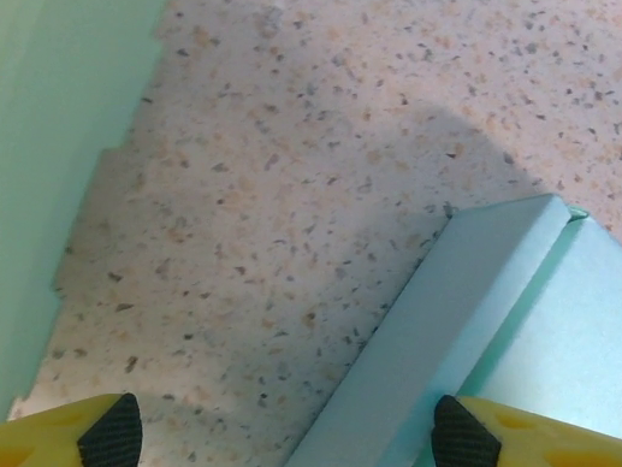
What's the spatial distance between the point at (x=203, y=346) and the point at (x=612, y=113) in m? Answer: Approximately 0.149 meters.
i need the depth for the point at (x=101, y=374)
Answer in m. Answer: Approximately 0.110 meters.
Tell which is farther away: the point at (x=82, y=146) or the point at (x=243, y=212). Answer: The point at (x=243, y=212).
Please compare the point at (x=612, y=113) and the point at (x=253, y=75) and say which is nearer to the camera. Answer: The point at (x=253, y=75).
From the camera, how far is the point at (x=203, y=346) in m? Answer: Approximately 0.118 meters.
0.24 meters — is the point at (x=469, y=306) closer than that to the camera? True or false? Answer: True.
